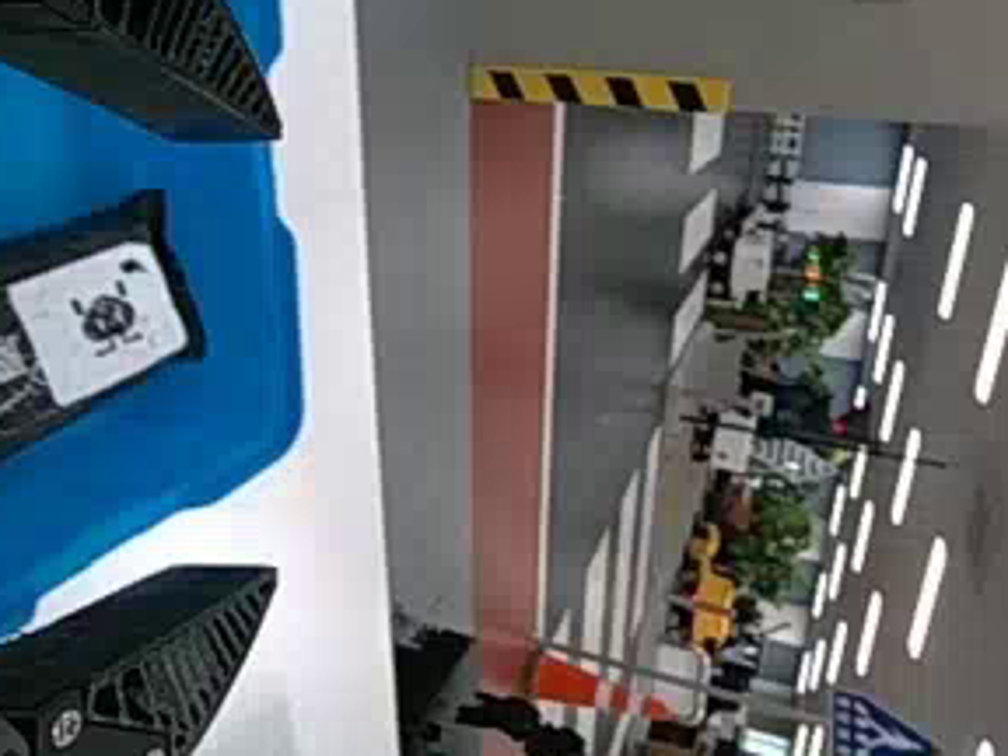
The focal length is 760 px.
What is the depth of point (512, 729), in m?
1.999
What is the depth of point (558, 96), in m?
2.324
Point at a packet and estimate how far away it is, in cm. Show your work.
Location: (64, 334)
Endpoints: (18, 242), (78, 418)
Size in the image = sqrt((78 - 18)^2 + (418 - 242)^2) = 186 px
Actual size: about 7.8 cm
Distance from the camera = focal length * actual size / size in the image = 760 * 7.8 / 186 = 31.9 cm
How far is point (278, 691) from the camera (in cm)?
56.8
